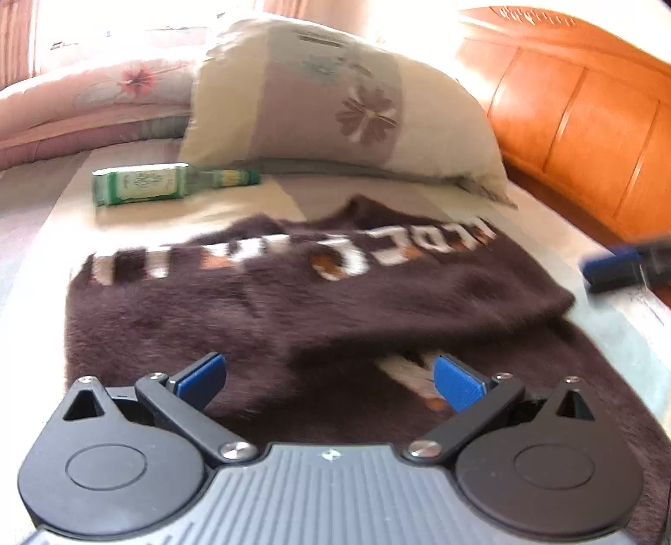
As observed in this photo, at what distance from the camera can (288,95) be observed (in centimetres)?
42.5

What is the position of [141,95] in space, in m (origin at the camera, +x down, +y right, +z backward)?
(-0.351, -0.377, -0.468)

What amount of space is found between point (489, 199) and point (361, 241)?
1.497ft

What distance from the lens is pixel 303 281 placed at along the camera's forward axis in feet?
0.770

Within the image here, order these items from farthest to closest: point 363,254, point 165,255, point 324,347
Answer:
point 363,254, point 165,255, point 324,347

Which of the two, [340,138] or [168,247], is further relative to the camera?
[340,138]

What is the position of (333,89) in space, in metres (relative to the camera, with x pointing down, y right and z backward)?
(-0.289, -0.002, -0.446)

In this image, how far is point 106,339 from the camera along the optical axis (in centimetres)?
16.0

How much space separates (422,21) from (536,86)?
773 mm

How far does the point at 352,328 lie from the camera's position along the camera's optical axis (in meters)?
0.204

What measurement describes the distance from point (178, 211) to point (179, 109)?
34.8cm

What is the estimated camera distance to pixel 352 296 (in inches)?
9.22

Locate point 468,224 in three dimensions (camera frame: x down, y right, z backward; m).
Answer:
(-0.064, 0.177, -0.396)

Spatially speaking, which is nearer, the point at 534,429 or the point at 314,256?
the point at 534,429

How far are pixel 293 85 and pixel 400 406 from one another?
45.1 centimetres

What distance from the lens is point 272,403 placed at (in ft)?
0.547

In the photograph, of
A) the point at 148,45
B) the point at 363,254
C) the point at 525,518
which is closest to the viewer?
the point at 525,518

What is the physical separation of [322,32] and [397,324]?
52.7cm

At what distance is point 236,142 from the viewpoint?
42.7 centimetres

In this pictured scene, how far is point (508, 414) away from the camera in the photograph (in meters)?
0.074

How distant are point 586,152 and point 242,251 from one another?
0.900 m

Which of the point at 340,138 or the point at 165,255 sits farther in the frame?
the point at 340,138

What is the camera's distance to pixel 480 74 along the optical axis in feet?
2.987
